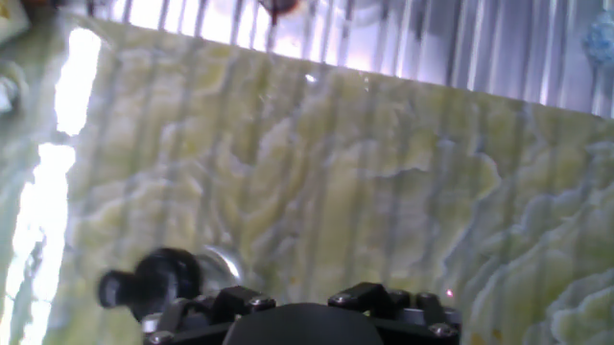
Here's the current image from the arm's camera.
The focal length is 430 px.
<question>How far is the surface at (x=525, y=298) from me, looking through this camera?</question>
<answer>around 46.0 centimeters</answer>
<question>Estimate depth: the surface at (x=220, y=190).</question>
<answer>around 46.2 centimeters</answer>
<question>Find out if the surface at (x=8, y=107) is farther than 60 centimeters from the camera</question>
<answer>no</answer>
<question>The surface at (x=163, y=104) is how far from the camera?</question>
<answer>around 46.9 centimeters</answer>
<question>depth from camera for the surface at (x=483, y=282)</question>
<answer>around 46.0 centimeters</answer>
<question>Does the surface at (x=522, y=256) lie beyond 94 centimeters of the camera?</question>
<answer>no</answer>
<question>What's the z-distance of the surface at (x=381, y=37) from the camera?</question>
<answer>around 48.3 centimeters</answer>
